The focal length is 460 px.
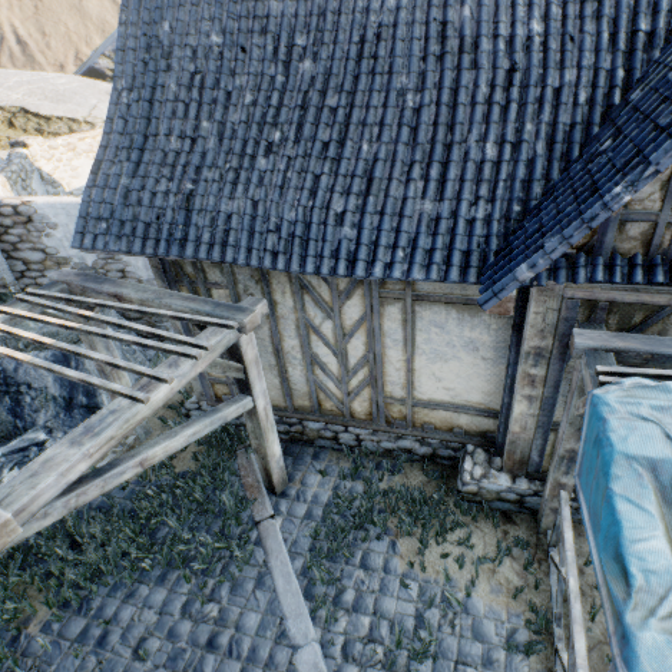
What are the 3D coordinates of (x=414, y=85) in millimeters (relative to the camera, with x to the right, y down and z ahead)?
(943, -2939, 5225)

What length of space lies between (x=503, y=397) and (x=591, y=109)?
11.5 feet

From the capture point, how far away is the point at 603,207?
3.42 m

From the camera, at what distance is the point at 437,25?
5.17 meters

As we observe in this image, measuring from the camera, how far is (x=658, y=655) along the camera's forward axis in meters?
2.09

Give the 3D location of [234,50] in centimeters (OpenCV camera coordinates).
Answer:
(-128, -369, 598)

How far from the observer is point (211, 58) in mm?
6012

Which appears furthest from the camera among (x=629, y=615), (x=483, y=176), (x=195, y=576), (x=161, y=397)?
(x=195, y=576)

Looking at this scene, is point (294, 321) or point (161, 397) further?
point (294, 321)

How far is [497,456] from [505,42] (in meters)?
5.29

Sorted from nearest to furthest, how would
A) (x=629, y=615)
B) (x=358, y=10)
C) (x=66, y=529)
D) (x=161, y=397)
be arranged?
(x=629, y=615), (x=161, y=397), (x=358, y=10), (x=66, y=529)

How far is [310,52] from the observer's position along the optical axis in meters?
5.64

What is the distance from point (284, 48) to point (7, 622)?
300 inches

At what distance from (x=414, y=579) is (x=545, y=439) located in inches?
93.5

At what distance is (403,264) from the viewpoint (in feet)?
16.3

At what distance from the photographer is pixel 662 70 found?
4.07 m

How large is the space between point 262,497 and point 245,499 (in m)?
0.26

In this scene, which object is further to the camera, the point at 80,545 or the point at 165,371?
the point at 80,545

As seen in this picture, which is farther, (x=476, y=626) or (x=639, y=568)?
(x=476, y=626)

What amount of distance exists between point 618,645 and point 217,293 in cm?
578

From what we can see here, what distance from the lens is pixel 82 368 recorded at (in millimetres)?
8302

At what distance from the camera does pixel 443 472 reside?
651cm

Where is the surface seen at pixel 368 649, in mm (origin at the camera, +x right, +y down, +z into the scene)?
(390, 3427, 5092)
